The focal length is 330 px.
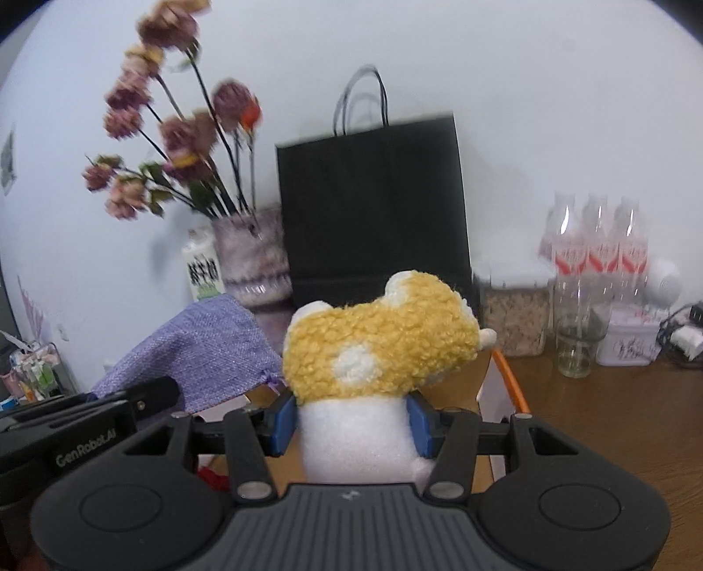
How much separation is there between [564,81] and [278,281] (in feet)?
1.856

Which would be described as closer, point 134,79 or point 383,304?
point 383,304

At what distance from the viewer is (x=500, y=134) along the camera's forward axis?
399 mm

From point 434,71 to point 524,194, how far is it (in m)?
0.239

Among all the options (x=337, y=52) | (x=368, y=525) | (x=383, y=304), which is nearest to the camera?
(x=368, y=525)

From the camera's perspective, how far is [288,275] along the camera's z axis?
0.503m

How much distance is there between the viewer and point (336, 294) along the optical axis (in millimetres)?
461

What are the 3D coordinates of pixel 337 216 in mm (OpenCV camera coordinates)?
(-20, -135, 421)

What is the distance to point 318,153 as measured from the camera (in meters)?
0.398

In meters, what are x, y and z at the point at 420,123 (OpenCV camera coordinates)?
(0.081, -0.231, 0.335)

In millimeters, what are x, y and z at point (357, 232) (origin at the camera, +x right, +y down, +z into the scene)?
(7, -112, 420)

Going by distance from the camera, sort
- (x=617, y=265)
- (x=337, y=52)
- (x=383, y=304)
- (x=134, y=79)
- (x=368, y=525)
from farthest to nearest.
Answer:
(x=337, y=52) > (x=617, y=265) > (x=134, y=79) > (x=383, y=304) > (x=368, y=525)

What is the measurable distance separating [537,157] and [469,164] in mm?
111

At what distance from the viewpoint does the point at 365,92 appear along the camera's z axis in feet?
1.414

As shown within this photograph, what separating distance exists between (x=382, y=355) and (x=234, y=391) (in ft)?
0.390

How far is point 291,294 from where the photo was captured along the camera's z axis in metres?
0.513

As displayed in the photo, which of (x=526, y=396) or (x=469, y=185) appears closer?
(x=526, y=396)

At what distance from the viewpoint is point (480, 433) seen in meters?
0.084

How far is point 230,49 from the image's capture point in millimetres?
440

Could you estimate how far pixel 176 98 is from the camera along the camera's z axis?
20.11 inches

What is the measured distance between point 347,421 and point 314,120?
0.511 metres

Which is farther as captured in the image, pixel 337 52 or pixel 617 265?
pixel 337 52

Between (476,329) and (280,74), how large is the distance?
0.557 metres
